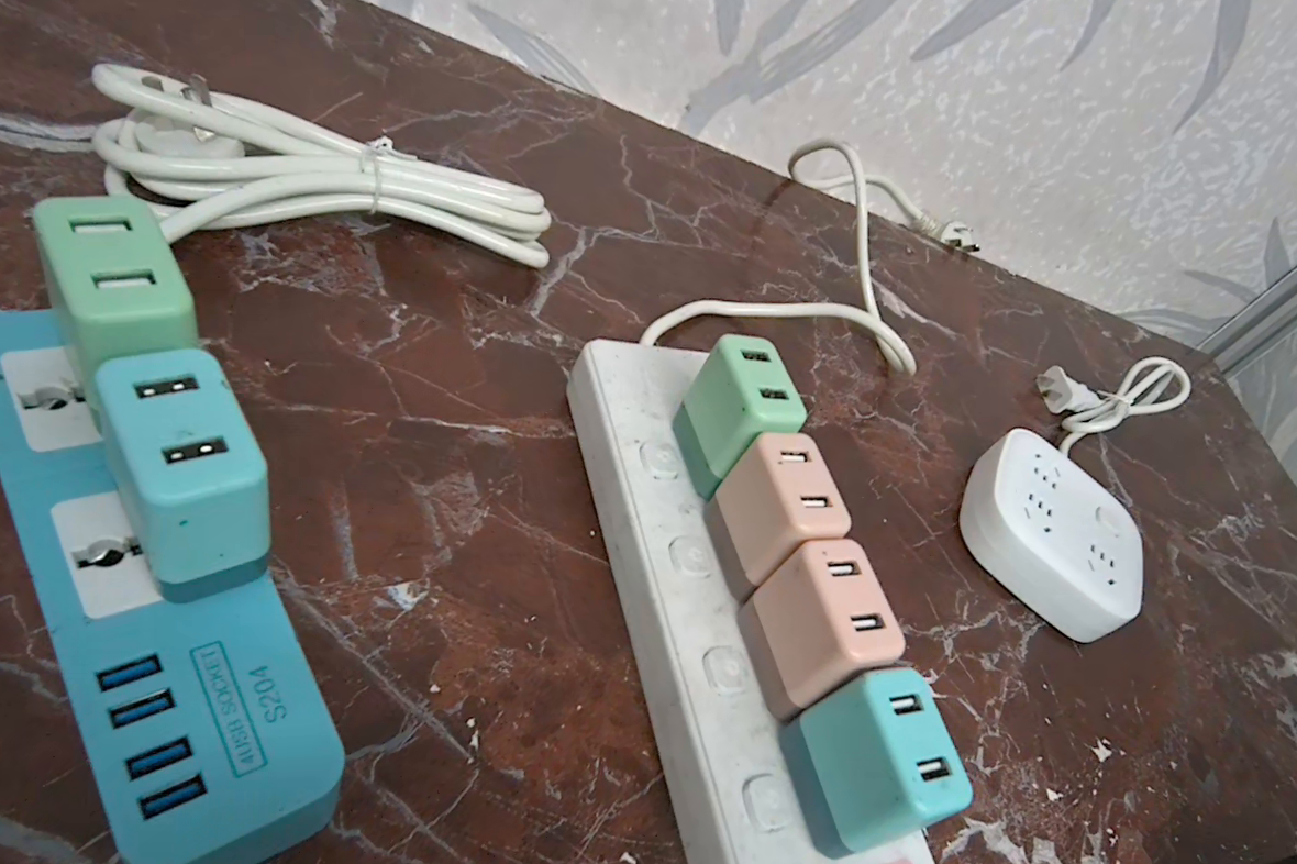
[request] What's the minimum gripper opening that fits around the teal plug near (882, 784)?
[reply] Approximately 2.0in.
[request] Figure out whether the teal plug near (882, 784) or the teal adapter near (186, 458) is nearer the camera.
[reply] The teal adapter is nearer the lens.
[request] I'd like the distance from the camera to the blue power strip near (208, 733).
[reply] Estimated at 7.1in.
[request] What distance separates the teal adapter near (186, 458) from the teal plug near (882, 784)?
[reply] Close to 7.6in.
